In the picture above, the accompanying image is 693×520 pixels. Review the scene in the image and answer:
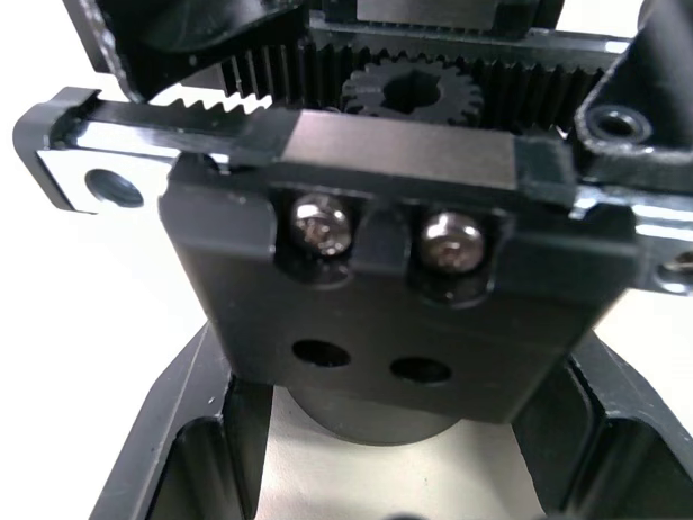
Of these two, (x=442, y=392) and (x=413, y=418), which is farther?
(x=413, y=418)

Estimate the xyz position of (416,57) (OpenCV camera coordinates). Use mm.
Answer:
(10, -30, 66)

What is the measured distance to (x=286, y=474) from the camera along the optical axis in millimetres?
90

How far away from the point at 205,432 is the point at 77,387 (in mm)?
54

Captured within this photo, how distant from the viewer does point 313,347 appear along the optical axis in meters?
0.057

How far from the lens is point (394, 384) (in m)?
0.057

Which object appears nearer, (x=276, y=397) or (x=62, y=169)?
(x=62, y=169)

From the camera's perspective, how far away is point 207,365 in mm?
68

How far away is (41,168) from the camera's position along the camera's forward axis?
0.201ft

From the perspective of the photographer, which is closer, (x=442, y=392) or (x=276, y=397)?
(x=442, y=392)

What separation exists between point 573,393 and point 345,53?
0.200 ft

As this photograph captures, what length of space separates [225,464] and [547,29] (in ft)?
0.274

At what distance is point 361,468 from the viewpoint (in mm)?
90

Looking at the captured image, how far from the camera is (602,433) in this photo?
0.061 meters

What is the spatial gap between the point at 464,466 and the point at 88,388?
3.22 inches

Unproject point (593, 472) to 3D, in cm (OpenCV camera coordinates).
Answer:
(3.6, 3.1, 6.3)

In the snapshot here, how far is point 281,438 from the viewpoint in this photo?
0.299ft

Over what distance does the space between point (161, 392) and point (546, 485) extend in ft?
0.204

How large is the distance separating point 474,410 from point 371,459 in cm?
4.0

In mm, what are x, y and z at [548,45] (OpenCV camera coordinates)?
(31, -33, 69)

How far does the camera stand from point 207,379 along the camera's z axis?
0.066 metres
